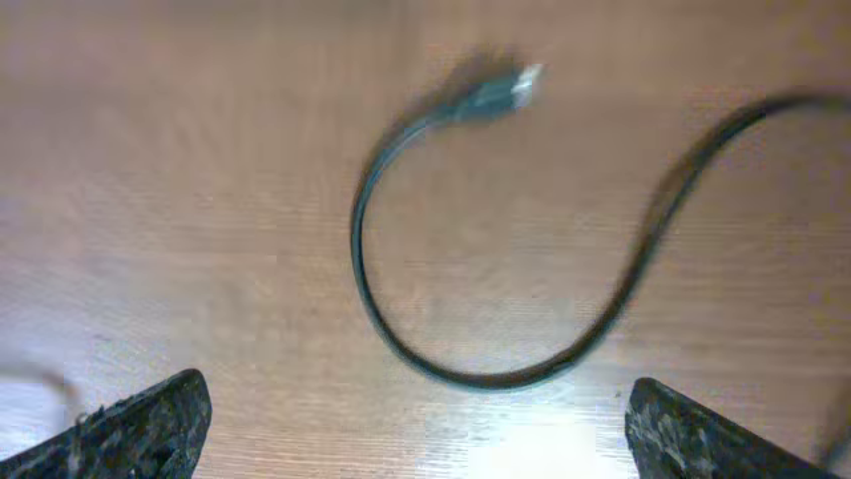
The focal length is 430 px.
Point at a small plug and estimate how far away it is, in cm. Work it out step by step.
Location: (500, 95)
Edge pixels: (454, 112), (536, 83)
Size in pixels = √((536 − 454)² + (112 − 83)²) = 87 px
True size ≈ 4.6 cm
Depth = focal length × true size / size in pixels = 430 × 4.6 / 87 = 22.7 cm
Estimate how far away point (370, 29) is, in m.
0.228
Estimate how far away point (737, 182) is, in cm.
23.0
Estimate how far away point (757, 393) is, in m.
0.238
